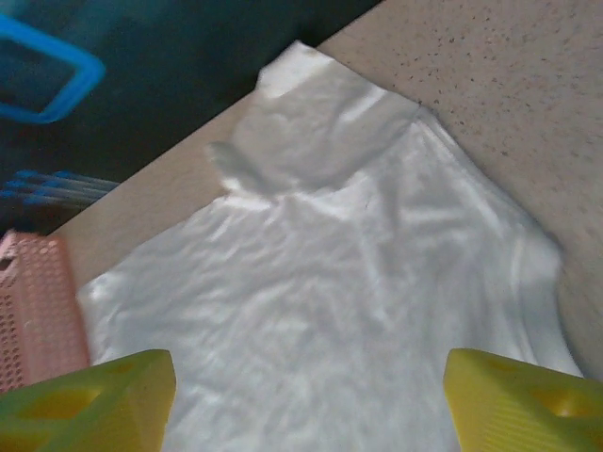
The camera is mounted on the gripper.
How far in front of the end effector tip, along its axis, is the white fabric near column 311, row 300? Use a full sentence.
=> The approach depth from the fingertips to the white fabric is about 23.8 centimetres.
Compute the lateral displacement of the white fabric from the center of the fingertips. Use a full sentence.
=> To be in line with the white fabric, the fingertips should slide 0.6 centimetres right.
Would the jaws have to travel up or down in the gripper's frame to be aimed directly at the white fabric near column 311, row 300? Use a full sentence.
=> In the gripper's frame, the vertical direction toward the white fabric near column 311, row 300 is down.
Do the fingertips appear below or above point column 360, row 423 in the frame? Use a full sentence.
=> In the frame, the fingertips are above point column 360, row 423.
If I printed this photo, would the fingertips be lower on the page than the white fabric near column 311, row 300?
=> Yes.
